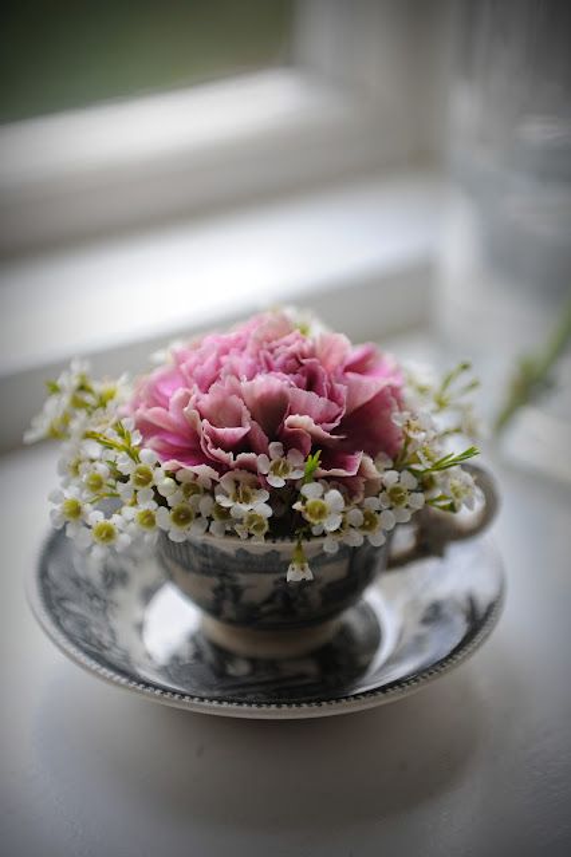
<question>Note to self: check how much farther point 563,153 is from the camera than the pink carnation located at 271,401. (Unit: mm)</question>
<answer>Approx. 129 millimetres.</answer>
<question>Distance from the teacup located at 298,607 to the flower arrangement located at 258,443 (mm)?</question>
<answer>Approx. 50 millimetres.</answer>
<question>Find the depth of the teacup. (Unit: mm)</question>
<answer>Approx. 463 millimetres.</answer>
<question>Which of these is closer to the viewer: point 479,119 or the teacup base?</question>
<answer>The teacup base.</answer>
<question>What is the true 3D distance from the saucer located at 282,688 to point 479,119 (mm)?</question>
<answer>Approx. 230 millimetres.</answer>
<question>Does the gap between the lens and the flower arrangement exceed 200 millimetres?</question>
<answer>Yes.</answer>
